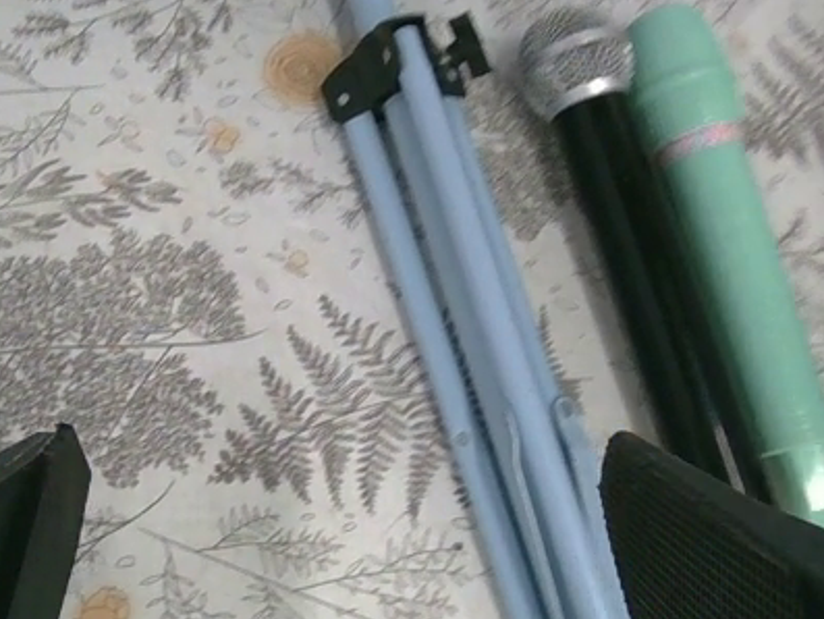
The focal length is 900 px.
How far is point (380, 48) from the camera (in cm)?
36.1
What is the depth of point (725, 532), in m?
0.10
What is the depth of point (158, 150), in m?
0.39
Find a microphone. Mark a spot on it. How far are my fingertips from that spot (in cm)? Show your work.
Where the fingertips would meet: pixel (337, 441), depth ≈ 14.9 cm
Microphone: pixel (685, 100), depth ≈ 38.5 cm
Forward = object depth − fingertip depth = 38.5 − 14.9 = 23.6 cm
Right of the fingertips ≈ 14.7 cm
Down from the fingertips ≈ -11.8 cm
Straight-line distance = √(forward² + right² + down²) = √(23.6² + 14.7² + (-11.8)²) = 30.2 cm
